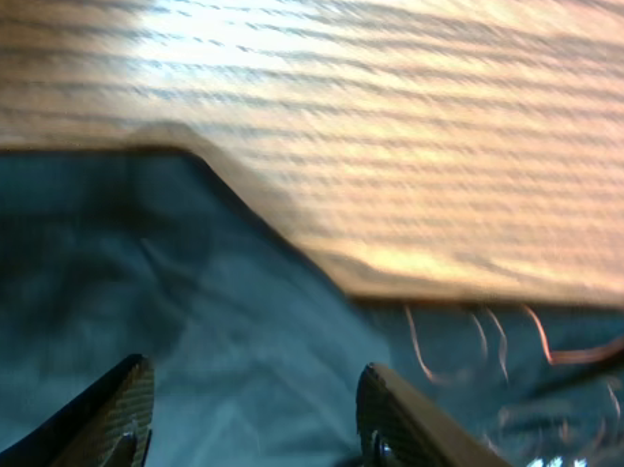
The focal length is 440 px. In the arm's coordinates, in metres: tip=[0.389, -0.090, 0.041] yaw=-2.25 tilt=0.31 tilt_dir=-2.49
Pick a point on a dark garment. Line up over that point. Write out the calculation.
Dark garment: pixel (22, 267)
Where the gripper would land: (213, 266)
Gap right in the picture ≈ -0.051 m
Gap up in the picture ≈ 0.008 m
Picture right, in the arm's axes = (cos(yaw), sin(yaw)) = (cos(-2.25), sin(-2.25)) = (-0.628, -0.778)
Picture up, in the arm's axes = (-sin(yaw), cos(yaw)) = (0.778, -0.628)
Move = gap right × picture right + gap up × picture up = -0.051 × (-0.628, -0.778) + 0.008 × (0.778, -0.628) = (0.038, 0.035) m
New position = tip + move = (0.389, -0.090) + (0.038, 0.035) = (0.427, -0.055) m
Length of the move = √(0.038² + 0.035²) = 0.052 m
Lined up before moving (within 0.02 m)? 0.052 ≥ 0.02, so no
